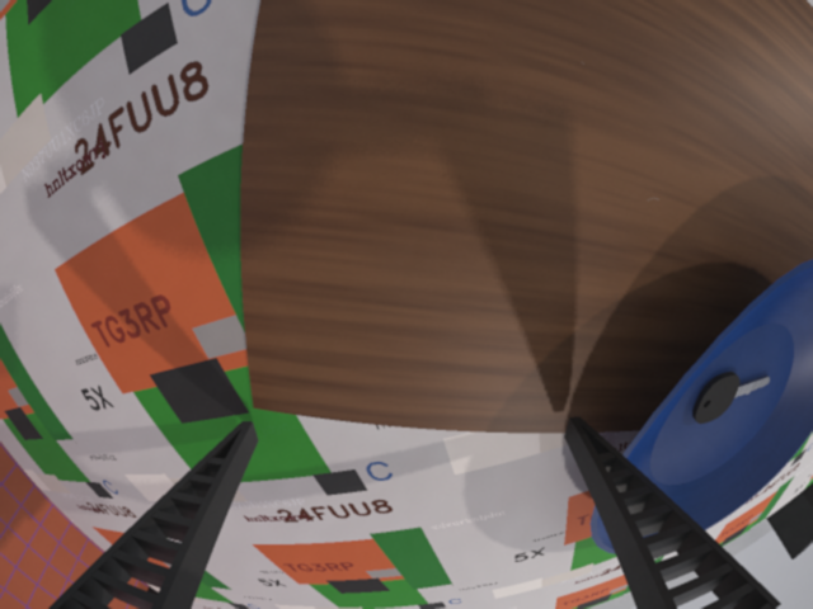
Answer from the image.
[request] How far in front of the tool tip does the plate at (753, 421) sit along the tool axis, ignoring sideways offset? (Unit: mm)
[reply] The plate at (753, 421): 7 mm.
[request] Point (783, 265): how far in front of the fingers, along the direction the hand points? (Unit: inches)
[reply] Roughly 0.2 in.
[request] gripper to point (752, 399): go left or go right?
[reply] Right.
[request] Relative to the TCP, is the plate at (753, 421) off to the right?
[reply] yes
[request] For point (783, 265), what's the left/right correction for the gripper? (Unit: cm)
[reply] I'd say 15.6 cm to the right.
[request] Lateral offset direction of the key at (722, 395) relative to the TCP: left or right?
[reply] I'd say right.
